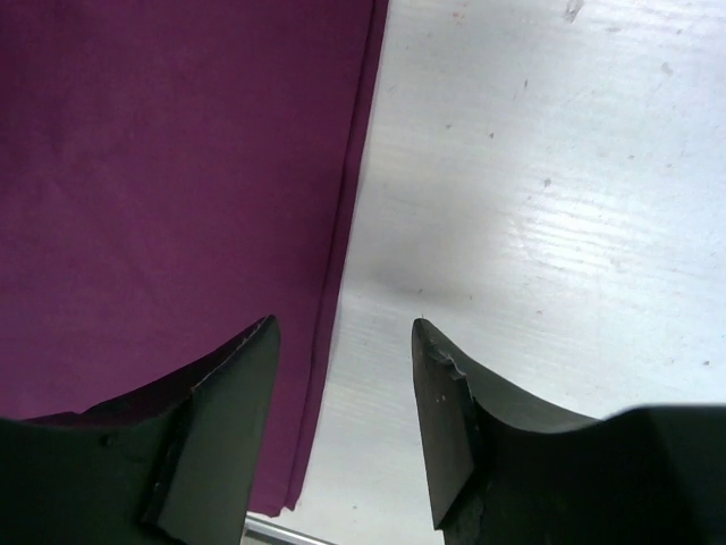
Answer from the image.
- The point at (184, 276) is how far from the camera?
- Roughly 7.4 inches
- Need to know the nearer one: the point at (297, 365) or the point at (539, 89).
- The point at (539, 89)
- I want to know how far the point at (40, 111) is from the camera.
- Roughly 6.5 inches
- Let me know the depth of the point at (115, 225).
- Roughly 7.2 inches
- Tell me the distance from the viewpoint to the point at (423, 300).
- Roughly 6.8 inches
